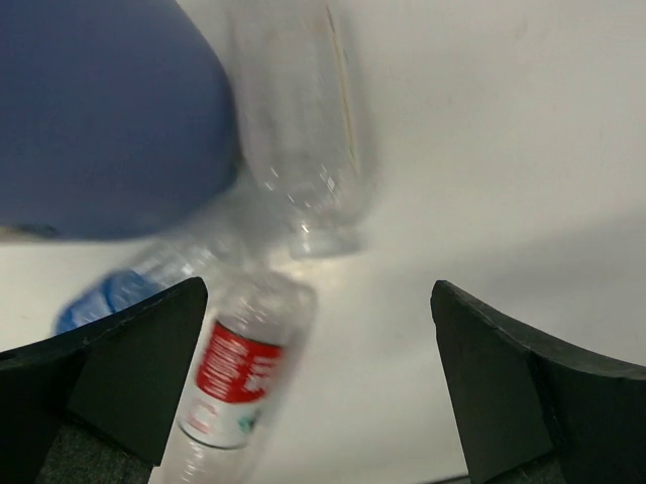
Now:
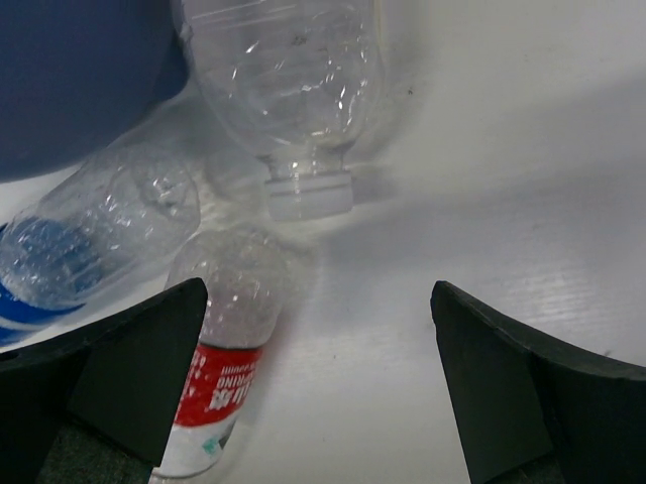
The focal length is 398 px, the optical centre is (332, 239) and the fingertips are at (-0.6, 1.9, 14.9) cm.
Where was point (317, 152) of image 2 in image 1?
[319, 218]
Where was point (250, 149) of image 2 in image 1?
[279, 217]
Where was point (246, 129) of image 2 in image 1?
[277, 203]
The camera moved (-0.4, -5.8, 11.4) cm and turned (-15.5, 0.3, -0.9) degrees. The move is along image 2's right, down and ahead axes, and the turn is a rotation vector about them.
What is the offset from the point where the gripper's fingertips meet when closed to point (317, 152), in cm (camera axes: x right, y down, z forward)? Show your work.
In image 1: (319, 218)
Lens distortion: small
With the camera's turn undone = (319, 218) rotated by (15.5, -0.3, 0.9) degrees = (317, 105)
Shift in y = 105 - 152 = -47 px
Pixels from centre = 105 - 239 = -134 px
Depth = (focal length · move down - pixels from centre · move ahead) / shift = (398 · (-5.8) - (-134) · 11.4) / (-47) = (-2308.4 - (-1527.6)) / (-47) = -780.8 / (-47) = 16.6 cm
Right of the camera = (x - centre x) · depth / focal length = (317 - 332) · 16.6 / 398 = -0.6 cm
Down from the camera = (y - centre y) · depth / focal length = (152 - 239) · 16.6 / 398 = -3.6 cm
Offset = (right, down, depth) - fingertips = (-0.6, -3.6, 16.6) - (-0.6, 1.9, 14.9) = (0.0, -5.5, 1.7) cm
Between the fingers? no
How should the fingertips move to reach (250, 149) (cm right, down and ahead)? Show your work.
In image 1: (279, 217)
Lens distortion: small
With the camera's turn undone = (279, 217) rotated by (15.5, -0.3, 0.9) degrees = (275, 104)
Shift in y = 104 - 149 = -45 px
Pixels from centre = 104 - 239 = -135 px
Depth = (focal length · move down - pixels from centre · move ahead) / shift = (398 · (-5.8) - (-135) · 11.4) / (-45) = (-2308.4 - (-1539)) / (-45) = -769.4 / (-45) = 17.1 cm
Right of the camera = (x - centre x) · depth / focal length = (250 - 332) · 17.1 / 398 = -3.5 cm
Down from the camera = (y - centre y) · depth / focal length = (149 - 239) · 17.1 / 398 = -3.9 cm
Offset = (right, down, depth) - fingertips = (-3.5, -3.9, 17.1) - (-0.6, 1.9, 14.9) = (-2.9, -5.8, 2.2) cm
Between the fingers? no
